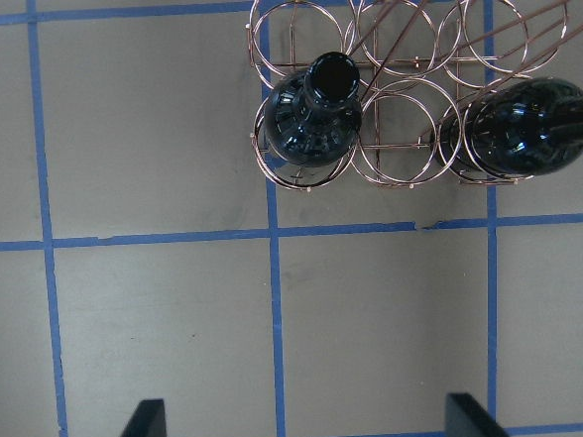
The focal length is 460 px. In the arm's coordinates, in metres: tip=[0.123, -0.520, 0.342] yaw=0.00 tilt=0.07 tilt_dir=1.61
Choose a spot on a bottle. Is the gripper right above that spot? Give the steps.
Bottle: at (301, 119)
Spot straight below the gripper: (281, 283)
Error right in the image ≈ 0.011 m
Error up in the image ≈ 0.133 m
Image right, in the arm's axes = (cos(yaw), sin(yaw)) = (cos(0.00), sin(0.00)) = (1.000, 0.000)
Image up, in the arm's axes = (-sin(yaw), cos(yaw)) = (0.000, 1.000)
Move = error right × image right + error up × image up = 0.011 × (1.000, 0.000) + 0.133 × (0.000, 1.000) = (0.011, 0.133) m
Target = tip + move = (0.123, -0.520) + (0.011, 0.133) = (0.134, -0.387) m
Length of the move = √(0.011² + 0.133²) = 0.133 m
Lined up (within 0.02 m)? 0.133 ≥ 0.02, so no
